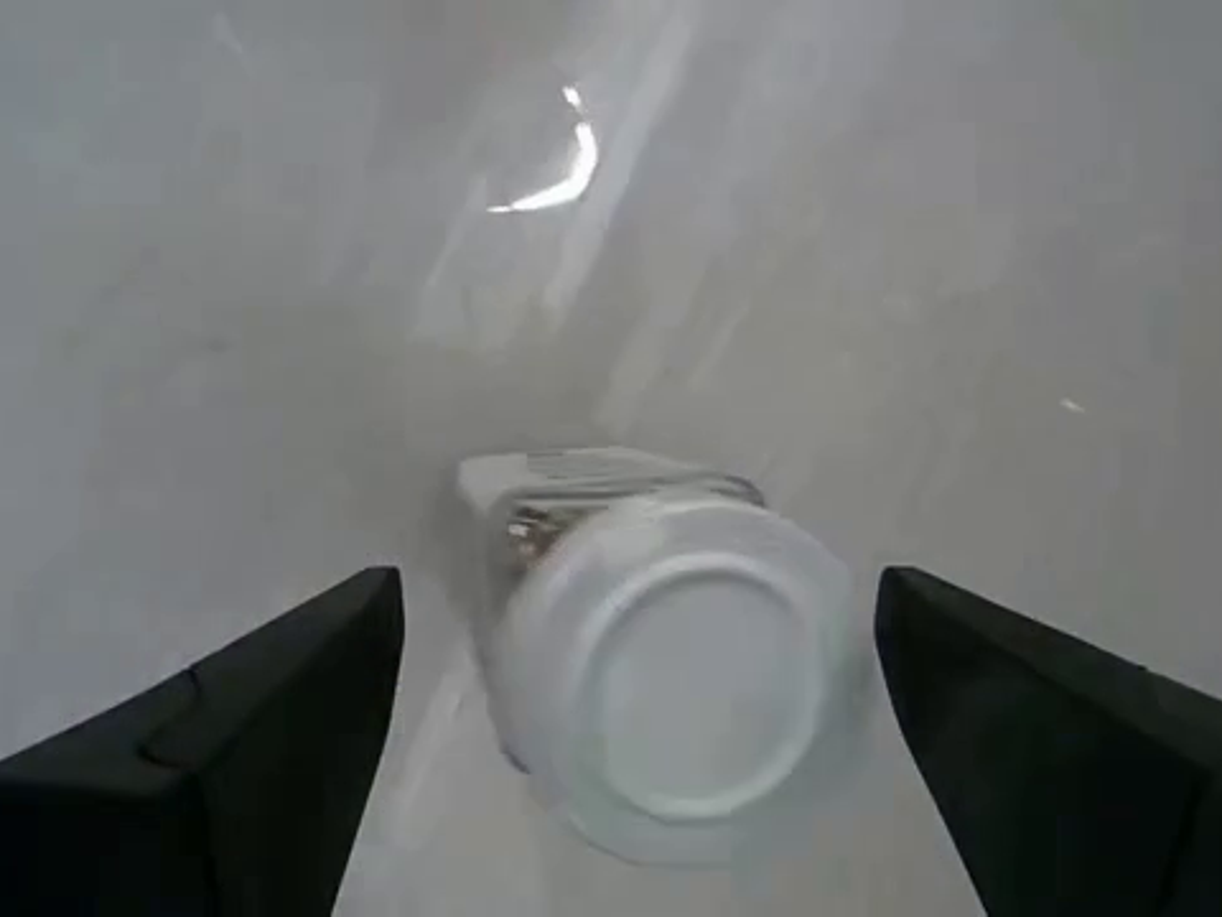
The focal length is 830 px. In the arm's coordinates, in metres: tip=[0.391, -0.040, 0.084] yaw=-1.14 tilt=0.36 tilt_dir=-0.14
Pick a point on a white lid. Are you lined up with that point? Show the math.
White lid: pixel (683, 668)
Where the gripper would land: (649, 609)
Error right in the image ≈ 0.000 m
Error up in the image ≈ -0.004 m
Image right, in the arm's axes = (cos(yaw), sin(yaw)) = (cos(-1.14), sin(-1.14)) = (0.418, -0.909)
Image up, in the arm's axes = (-sin(yaw), cos(yaw)) = (0.909, 0.418)
Move = error right × image right + error up × image up = 0.000 × (0.418, -0.909) + (-0.004) × (0.909, 0.418) = (-0.004, -0.002) m
Target = tip + move = (0.391, -0.040) + (-0.004, -0.002) = (0.387, -0.042) m
Length of the move = √((-0.004)² + (-0.002)²) = 0.004 m
Lined up (within 0.02 m)? 0.004 < 0.02, so yes
